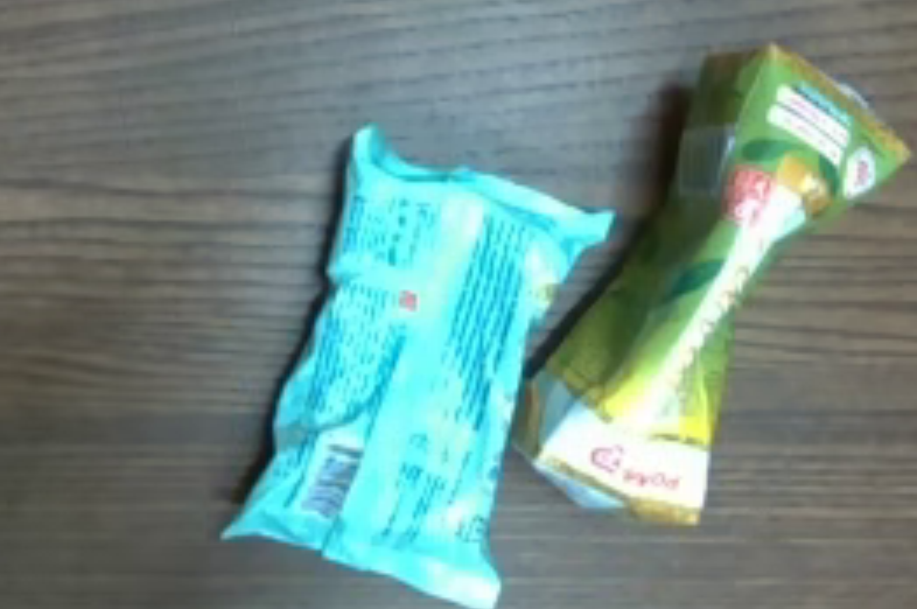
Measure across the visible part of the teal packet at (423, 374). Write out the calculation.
Physical size: about 12.0 cm
Endpoints: (360, 567), (488, 178)
Apparent size = sqrt((488 - 360)^2 + (567 - 178)^2) = 410 px
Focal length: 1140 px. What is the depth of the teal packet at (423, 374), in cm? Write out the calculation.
Depth = focal length * physical size / apparent size = 1140 * 12.0 / 410 = 33.4 cm
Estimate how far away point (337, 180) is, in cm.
35.1
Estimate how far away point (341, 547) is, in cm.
33.9
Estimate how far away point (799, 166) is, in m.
0.294
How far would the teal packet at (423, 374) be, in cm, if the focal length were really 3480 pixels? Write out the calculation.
Depth = focal length * physical size / apparent size = 3480 * 12.0 / 410 = 101.9 cm
